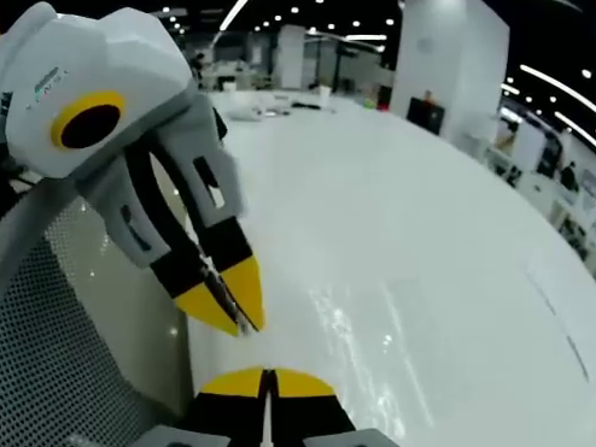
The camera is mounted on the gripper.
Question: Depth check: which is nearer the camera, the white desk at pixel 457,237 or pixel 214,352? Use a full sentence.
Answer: Of the white desk at pixel 457,237 and pixel 214,352, nearest the camera position is pixel 214,352.

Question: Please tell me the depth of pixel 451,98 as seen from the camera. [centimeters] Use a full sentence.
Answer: The camera depth at pixel 451,98 is 203.1 cm.

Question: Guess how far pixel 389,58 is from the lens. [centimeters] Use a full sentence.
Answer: In this image, the depth of pixel 389,58 is roughly 250.6 cm.

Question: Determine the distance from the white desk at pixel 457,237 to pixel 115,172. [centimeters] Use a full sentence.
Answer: distance from the white desk at pixel 457,237 to pixel 115,172 is roughly 41.3 cm

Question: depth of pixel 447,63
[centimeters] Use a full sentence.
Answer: Pixel 447,63 is at a depth of 188.6 cm.

